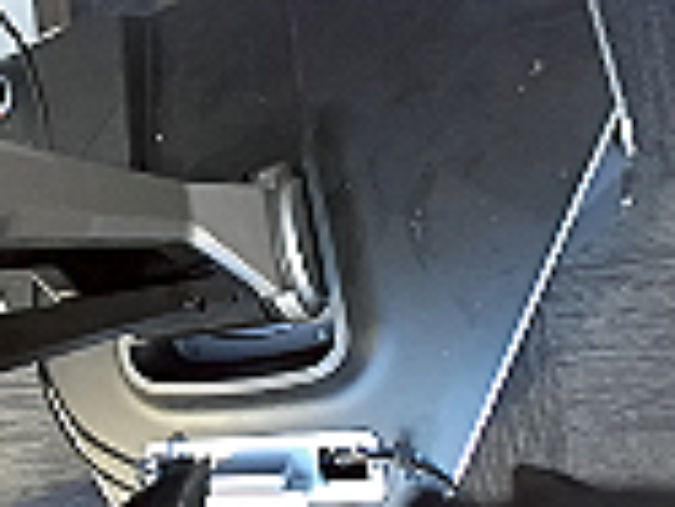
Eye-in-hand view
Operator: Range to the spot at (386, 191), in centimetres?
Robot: The spot at (386, 191) sits about 40.9 centimetres away.
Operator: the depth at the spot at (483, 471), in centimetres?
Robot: About 69.2 centimetres.
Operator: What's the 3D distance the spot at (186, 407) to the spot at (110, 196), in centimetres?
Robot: Close to 29.3 centimetres.
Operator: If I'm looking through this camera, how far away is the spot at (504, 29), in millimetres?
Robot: About 402 millimetres from the camera.
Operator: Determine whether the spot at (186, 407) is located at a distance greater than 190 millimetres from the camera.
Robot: Yep.
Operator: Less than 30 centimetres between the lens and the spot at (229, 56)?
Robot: Nope.
